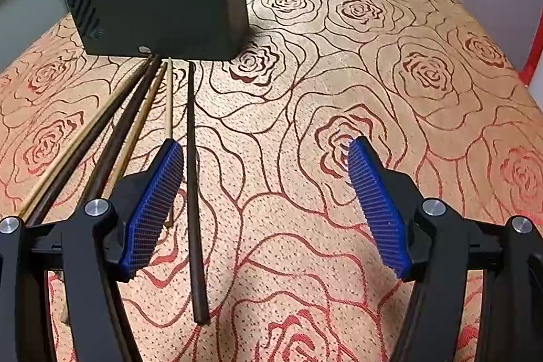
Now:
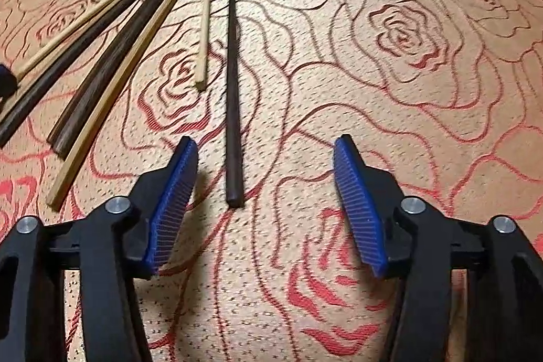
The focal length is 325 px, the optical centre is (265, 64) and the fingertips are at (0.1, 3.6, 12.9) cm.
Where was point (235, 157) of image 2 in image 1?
[199, 283]
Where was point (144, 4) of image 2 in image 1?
[114, 132]
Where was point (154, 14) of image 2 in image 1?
[123, 145]
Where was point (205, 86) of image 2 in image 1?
[172, 222]
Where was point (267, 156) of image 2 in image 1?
[224, 283]
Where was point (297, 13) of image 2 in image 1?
[249, 139]
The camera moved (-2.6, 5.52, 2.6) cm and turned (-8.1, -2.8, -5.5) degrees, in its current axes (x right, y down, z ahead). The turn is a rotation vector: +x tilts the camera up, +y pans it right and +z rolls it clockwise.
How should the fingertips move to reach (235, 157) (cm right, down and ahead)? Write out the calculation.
In image 1: (199, 283)
Lens distortion: too large to triangulate
Depth ≈ 13.3 cm
Right of the camera = (x - centre x) · depth / focal length = (235 - 265) · 13.3 / 325 = -1.2 cm
Down from the camera = (y - centre y) · depth / focal length = (157 - 64) · 13.3 / 325 = 3.8 cm
From the fingertips = (right, down, depth) - fingertips = (-1.2, 3.8, 13.3) - (0.1, 3.6, 12.9) = (-1.3, 0.2, 0.4) cm
Between the fingers? yes
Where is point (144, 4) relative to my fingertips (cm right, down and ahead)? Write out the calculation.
In image 1: (114, 132)
Lens distortion: too large to triangulate
Depth ≈ 22.6 cm
Right of the camera ≈ -9.0 cm
Down from the camera ≈ -4.5 cm
From the fingertips = (right, down, depth) - fingertips = (-9.0, -4.5, 22.6) - (0.1, 3.6, 12.9) = (-9.1, -8.1, 9.7) cm
Between the fingers? no
